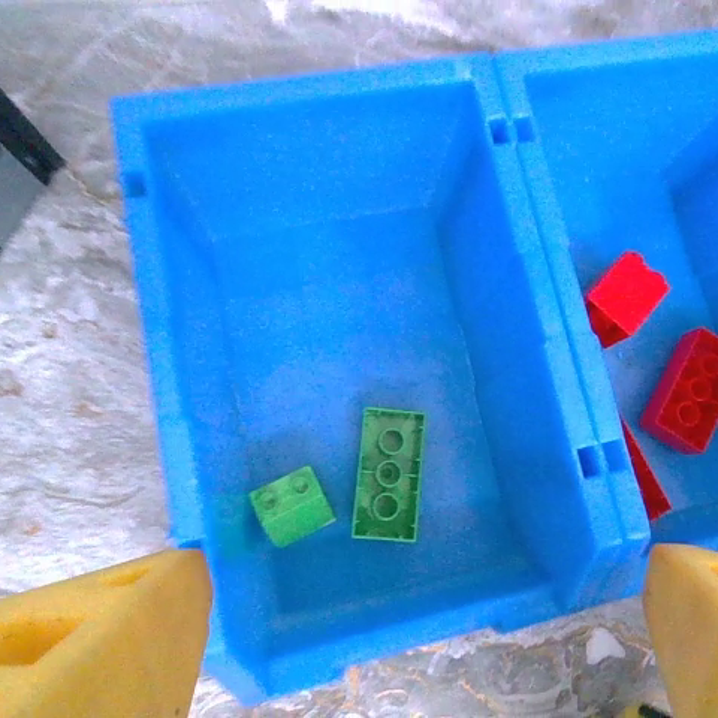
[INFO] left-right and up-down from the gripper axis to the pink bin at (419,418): Not in view.
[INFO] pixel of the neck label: No neck label in view.
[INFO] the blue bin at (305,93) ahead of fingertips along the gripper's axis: 18cm.
